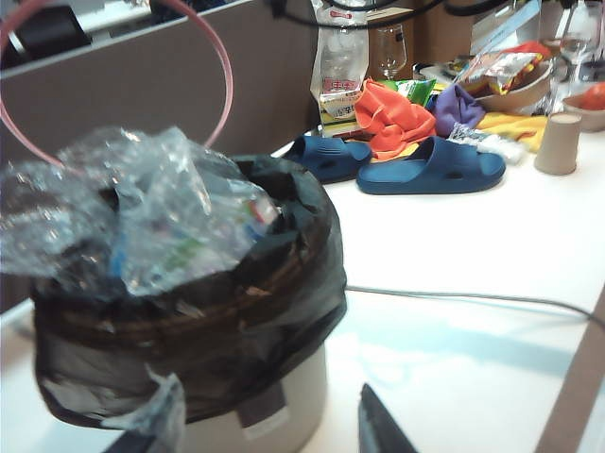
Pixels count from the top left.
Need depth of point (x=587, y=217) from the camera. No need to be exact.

roughly 69 cm

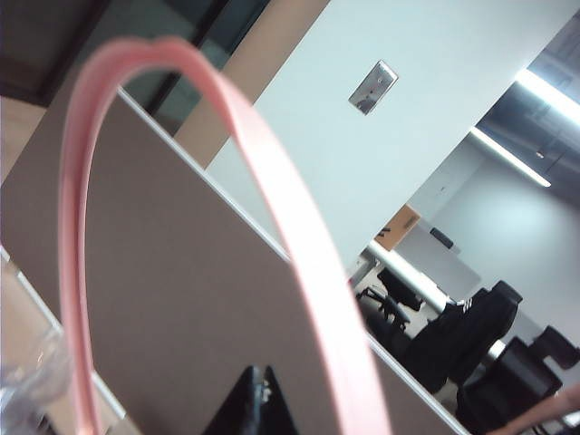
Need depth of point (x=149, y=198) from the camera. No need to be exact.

roughly 56 cm

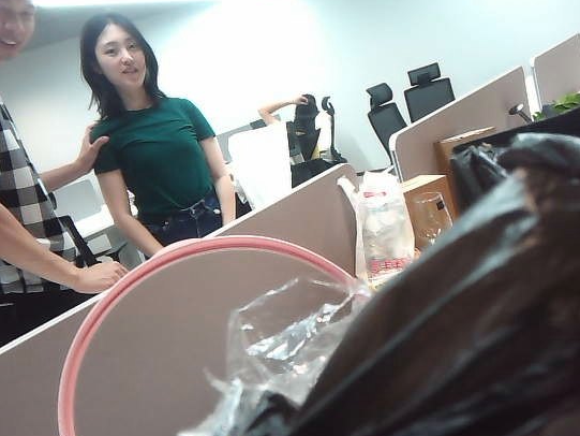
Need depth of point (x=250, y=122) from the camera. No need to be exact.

roughly 523 cm

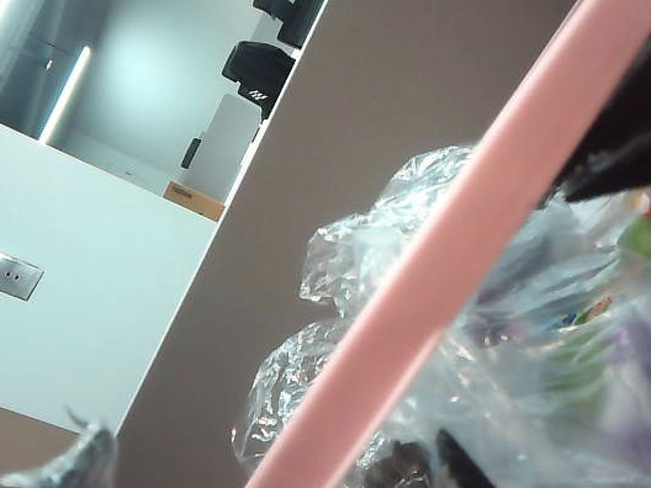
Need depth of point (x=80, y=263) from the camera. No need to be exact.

roughly 188 cm

